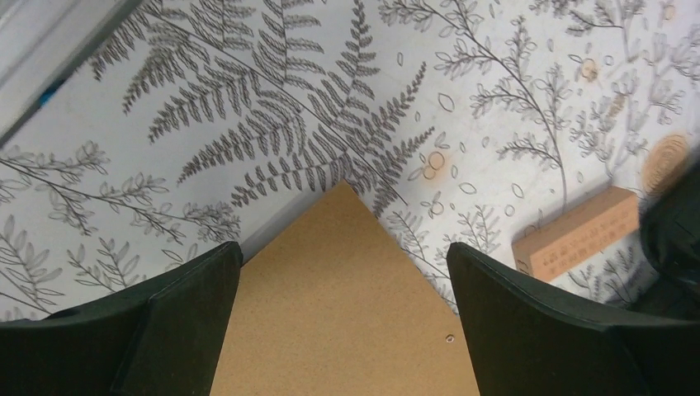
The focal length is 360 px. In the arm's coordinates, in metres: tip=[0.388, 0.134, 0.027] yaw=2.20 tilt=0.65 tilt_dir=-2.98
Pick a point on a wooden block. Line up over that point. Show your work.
Wooden block: pixel (601, 220)
Going straight down, the gripper lands at: (337, 235)
Gap right in the picture: about 0.146 m
Gap up in the picture: about -0.005 m (measured parallel to the ground, though from here the point appears above the landing spot)
Picture right, in the arm's axes = (cos(yaw), sin(yaw)) = (cos(2.20), sin(2.20)) = (-0.589, 0.808)
Picture up, in the arm's axes = (-sin(yaw), cos(yaw)) = (-0.808, -0.589)
Move = gap right * picture right + gap up * picture up = 0.146 * (-0.589, 0.808) + (-0.005) * (-0.808, -0.589) = (-0.082, 0.121) m
New position = tip + move = (0.388, 0.134) + (-0.082, 0.121) = (0.306, 0.255) m
Length of the move = sqrt((-0.082)^2 + 0.121^2) = 0.146 m
Lined up before moving (within 0.02 m)? 0.146 >= 0.02, so no
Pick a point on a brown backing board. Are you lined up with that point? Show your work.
Brown backing board: pixel (341, 325)
Going straight down, the gripper lands at: (337, 235)
Gap right in the picture: about 0.001 m
Gap up in the picture: about -0.049 m
Picture right, in the arm's axes = (cos(yaw), sin(yaw)) = (cos(2.20), sin(2.20)) = (-0.589, 0.808)
Picture up, in the arm's axes = (-sin(yaw), cos(yaw)) = (-0.808, -0.589)
Move = gap right * picture right + gap up * picture up = 0.001 * (-0.589, 0.808) + (-0.049) * (-0.808, -0.589) = (0.039, 0.030) m
New position = tip + move = (0.388, 0.134) + (0.039, 0.030) = (0.427, 0.164) m
Length of the move = sqrt(0.039^2 + 0.030^2) = 0.049 m
Lined up (within 0.02 m)? 0.049 >= 0.02, so no
